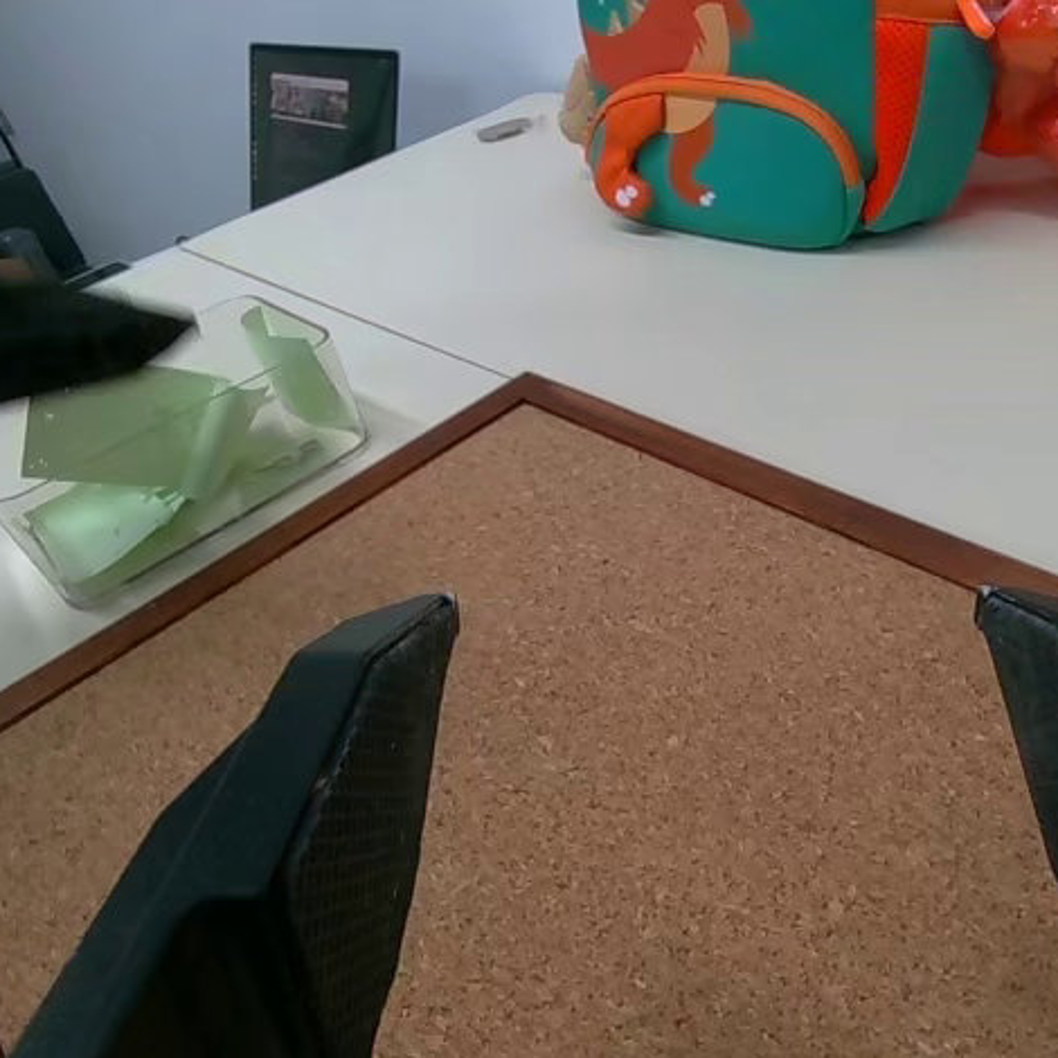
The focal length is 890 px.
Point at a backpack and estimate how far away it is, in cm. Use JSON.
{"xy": [759, 122], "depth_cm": 44.9}
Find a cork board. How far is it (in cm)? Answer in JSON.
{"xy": [734, 845], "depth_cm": 21.2}
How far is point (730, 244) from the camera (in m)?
0.506
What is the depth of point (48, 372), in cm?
26.6
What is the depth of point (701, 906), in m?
0.201
